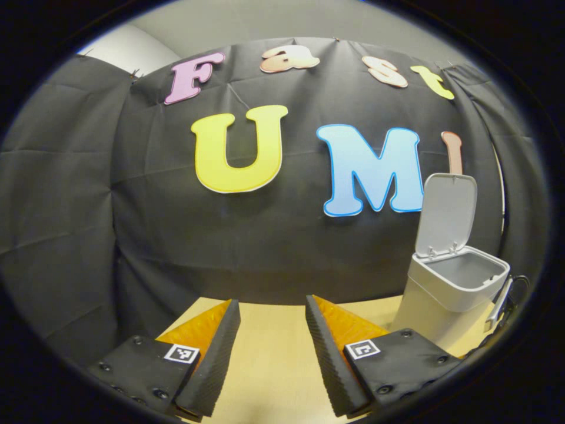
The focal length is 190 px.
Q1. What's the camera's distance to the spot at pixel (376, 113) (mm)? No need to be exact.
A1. 530

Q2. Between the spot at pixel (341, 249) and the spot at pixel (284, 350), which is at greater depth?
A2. spot at pixel (341, 249)

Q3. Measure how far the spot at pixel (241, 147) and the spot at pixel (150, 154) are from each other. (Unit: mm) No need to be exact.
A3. 423

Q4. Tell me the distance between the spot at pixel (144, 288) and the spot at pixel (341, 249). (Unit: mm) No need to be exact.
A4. 897

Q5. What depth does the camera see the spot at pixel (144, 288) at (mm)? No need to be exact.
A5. 652

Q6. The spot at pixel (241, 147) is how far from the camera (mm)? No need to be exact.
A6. 584

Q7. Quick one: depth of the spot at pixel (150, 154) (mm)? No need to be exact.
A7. 623

